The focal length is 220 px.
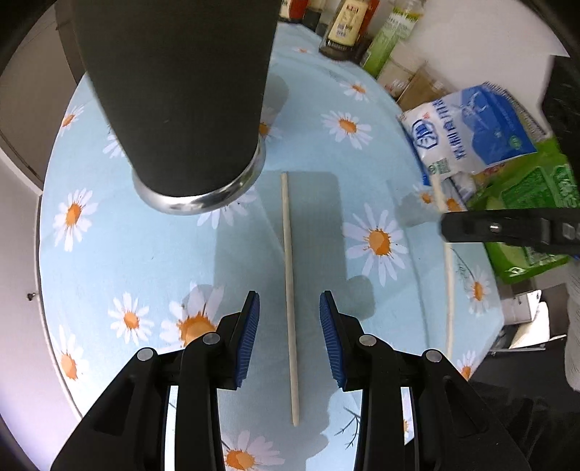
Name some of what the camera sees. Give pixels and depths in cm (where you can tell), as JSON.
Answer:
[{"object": "daisy tablecloth", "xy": [152, 253], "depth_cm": 13.9}, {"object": "black utensil cup", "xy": [174, 90], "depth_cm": 6.6}, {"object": "green package", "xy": [533, 202]}, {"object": "pale chopstick", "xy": [289, 290], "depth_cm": 15.2}]

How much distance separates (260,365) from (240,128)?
0.150 meters

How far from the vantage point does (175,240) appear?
0.146 m

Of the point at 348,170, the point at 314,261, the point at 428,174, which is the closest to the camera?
the point at 314,261

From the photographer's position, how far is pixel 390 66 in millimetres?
223

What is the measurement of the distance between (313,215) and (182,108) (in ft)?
0.400

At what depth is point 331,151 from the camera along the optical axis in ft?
0.653

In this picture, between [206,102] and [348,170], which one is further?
[348,170]

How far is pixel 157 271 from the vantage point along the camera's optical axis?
136 millimetres

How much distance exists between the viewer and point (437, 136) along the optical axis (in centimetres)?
20.6

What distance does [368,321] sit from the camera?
156 mm

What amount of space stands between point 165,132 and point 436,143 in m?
0.270

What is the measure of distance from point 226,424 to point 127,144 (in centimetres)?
19.0

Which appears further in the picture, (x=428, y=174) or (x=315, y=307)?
(x=428, y=174)

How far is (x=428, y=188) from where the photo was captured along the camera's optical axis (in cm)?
21.6

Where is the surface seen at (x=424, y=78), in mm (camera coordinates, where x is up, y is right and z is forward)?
(213, 172, 192)

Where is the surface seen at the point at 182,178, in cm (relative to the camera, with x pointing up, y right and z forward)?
(4.0, -6.9, 12.6)

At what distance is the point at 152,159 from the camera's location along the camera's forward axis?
0.105m
